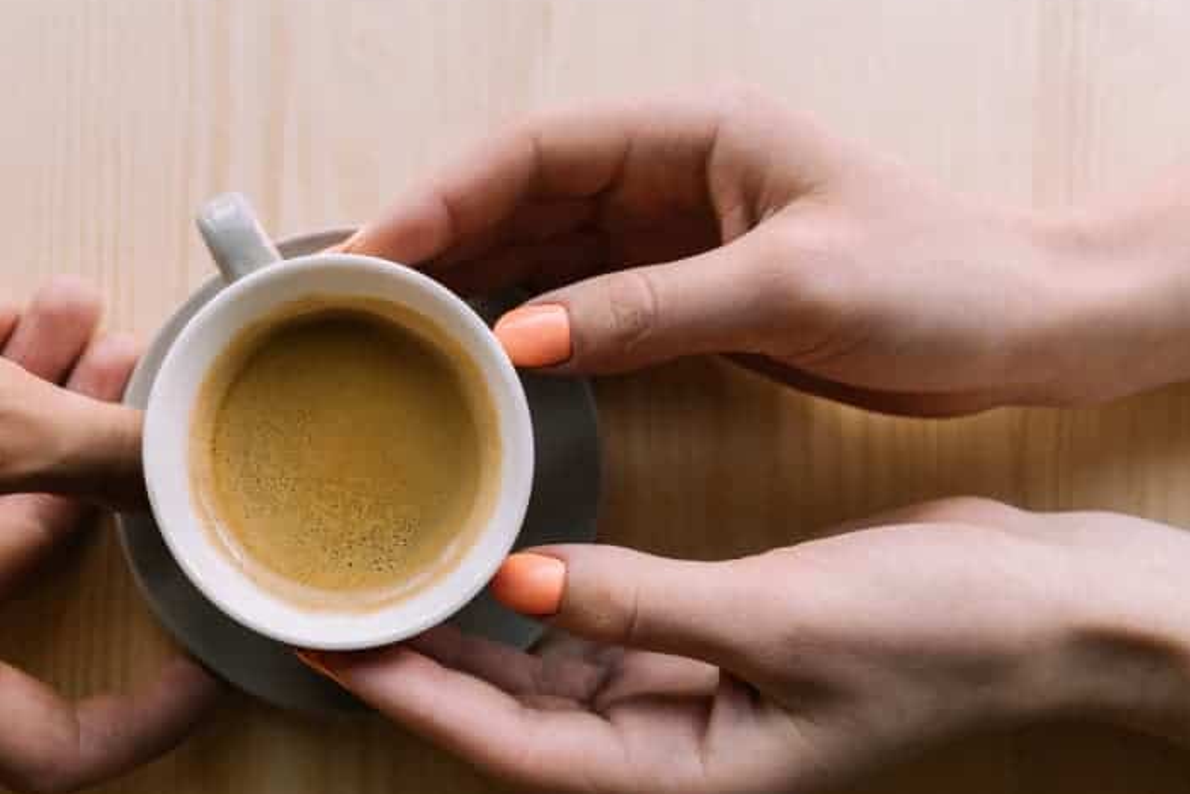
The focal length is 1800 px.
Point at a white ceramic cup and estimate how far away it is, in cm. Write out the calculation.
Position in the image: (201, 357)
Opposite edges: (216, 199), (405, 640)
Size in pixels = √((405 - 216)² + (640 - 199)²) = 480 px
Physical size ≈ 9.8 cm
Depth = focal length × physical size / size in pixels = 1800 × 9.8 / 480 = 36.8 cm
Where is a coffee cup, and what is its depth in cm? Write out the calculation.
Position in the image: (335, 442)
Opposite edges: (216, 199), (420, 631)
Size in pixels = √((420 - 216)² + (631 - 199)²) = 478 px
Physical size ≈ 10.6 cm
Depth = focal length × physical size / size in pixels = 1800 × 10.6 / 478 = 39.9 cm
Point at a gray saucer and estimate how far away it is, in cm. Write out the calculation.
Position in the image: (480, 616)
Opposite edges: (145, 601), (599, 449)
Size in pixels = √((599 - 145)² + (601 - 449)²) = 479 px
Physical size ≈ 10.9 cm
Depth = focal length × physical size / size in pixels = 1800 × 10.9 / 479 = 41.0 cm
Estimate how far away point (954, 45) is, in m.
0.439
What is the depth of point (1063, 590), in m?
0.382
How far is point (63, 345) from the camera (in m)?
0.419
